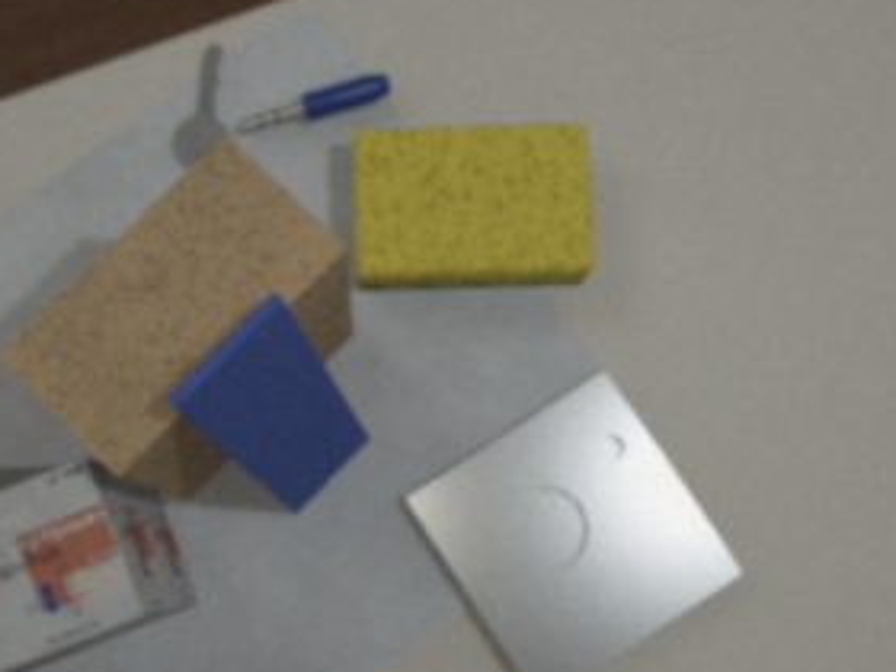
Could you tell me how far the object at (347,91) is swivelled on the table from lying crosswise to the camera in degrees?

18

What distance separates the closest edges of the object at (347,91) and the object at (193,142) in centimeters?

0.5

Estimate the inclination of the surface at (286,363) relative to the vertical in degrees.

14

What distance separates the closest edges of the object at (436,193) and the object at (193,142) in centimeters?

5.4

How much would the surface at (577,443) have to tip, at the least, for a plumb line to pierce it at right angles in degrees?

0

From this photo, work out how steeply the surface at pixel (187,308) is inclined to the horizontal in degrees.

0

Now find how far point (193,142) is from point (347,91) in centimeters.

7.1

